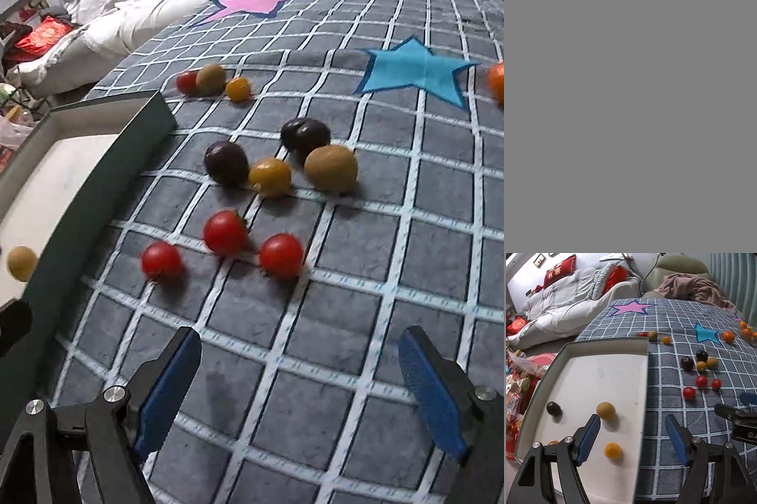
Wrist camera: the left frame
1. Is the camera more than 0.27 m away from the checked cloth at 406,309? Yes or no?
no
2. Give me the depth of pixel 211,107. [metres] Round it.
It's 0.23 m away.
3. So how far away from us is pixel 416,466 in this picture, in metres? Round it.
That's 0.09 m.
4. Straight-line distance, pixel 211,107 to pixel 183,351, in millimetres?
My estimate is 198 mm.
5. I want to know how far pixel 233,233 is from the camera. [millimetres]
About 145 mm from the camera.
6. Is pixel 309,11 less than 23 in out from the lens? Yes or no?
yes
